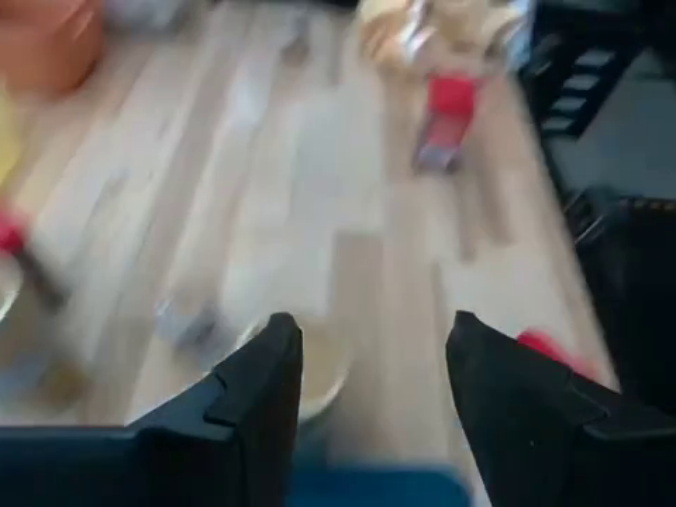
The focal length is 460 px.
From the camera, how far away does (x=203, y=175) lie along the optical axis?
457 mm

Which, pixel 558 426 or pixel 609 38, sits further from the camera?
pixel 609 38

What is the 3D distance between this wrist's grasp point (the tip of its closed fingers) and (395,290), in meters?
0.30

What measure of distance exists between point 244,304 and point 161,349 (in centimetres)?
7.2

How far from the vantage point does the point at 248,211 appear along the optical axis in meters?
0.44

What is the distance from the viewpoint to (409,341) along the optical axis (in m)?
0.38

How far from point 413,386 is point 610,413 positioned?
30.4cm

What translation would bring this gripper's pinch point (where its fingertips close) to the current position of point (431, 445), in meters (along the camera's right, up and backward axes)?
(0.059, -0.119, -0.218)

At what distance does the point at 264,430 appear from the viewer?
68 millimetres

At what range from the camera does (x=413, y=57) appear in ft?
1.90

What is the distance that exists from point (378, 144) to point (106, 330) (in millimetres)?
341

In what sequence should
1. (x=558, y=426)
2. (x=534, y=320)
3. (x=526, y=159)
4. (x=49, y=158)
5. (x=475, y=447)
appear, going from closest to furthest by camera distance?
(x=558, y=426) → (x=475, y=447) → (x=534, y=320) → (x=49, y=158) → (x=526, y=159)

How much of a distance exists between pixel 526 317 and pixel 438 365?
0.331 feet

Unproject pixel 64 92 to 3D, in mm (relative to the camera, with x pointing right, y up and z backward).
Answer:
(-307, 181, -504)

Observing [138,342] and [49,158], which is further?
[49,158]

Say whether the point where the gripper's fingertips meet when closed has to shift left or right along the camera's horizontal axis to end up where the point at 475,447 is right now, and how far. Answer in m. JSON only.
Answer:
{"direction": "right", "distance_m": 0.019}

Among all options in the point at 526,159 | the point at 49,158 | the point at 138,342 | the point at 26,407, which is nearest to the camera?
the point at 26,407

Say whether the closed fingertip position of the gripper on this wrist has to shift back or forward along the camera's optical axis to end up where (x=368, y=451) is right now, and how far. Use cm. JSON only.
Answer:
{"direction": "forward", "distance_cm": 20.9}

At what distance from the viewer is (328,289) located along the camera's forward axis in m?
0.40

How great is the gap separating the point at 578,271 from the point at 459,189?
0.14 metres

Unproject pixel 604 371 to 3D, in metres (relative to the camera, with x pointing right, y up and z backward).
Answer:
(0.225, -0.099, -0.385)

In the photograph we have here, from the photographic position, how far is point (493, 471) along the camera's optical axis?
82 millimetres

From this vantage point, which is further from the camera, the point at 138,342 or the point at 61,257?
the point at 61,257

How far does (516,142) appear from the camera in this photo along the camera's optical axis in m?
0.56

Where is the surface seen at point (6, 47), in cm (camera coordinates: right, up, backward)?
(-33.5, 20.8, -45.2)

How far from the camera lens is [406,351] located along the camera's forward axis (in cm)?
37.1

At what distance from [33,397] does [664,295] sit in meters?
0.52
